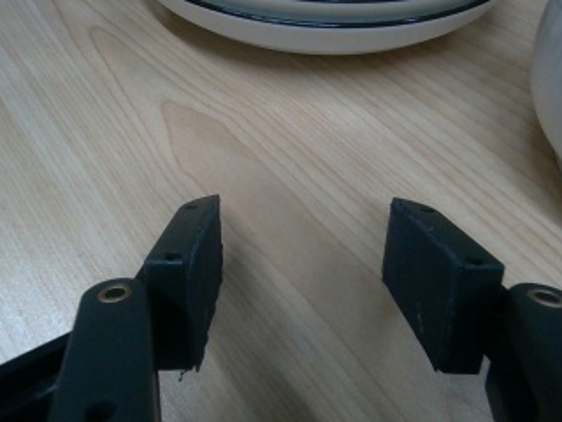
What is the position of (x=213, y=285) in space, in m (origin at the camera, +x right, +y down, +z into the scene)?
(-0.015, 0.017, 0.085)

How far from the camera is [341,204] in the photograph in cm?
12.1

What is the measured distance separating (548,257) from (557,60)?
0.055 metres

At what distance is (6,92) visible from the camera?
14.1cm

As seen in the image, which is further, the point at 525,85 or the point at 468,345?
the point at 525,85

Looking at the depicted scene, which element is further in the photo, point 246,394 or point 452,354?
point 246,394

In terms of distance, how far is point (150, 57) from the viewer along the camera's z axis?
0.503ft

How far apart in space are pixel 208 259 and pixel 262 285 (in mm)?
30

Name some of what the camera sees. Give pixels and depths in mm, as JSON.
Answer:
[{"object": "plate", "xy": [317, 23], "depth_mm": 117}]

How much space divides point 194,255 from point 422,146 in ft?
0.315

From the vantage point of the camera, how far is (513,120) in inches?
5.58

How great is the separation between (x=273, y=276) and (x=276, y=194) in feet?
0.091

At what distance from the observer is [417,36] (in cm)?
12.7

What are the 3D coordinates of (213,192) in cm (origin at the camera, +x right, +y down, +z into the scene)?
(-2.2, -0.6, 12.1)

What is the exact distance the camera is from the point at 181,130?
0.134 meters

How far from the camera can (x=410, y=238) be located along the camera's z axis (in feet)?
0.269

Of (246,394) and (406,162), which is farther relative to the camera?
(406,162)

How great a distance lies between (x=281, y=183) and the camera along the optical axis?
12.4cm
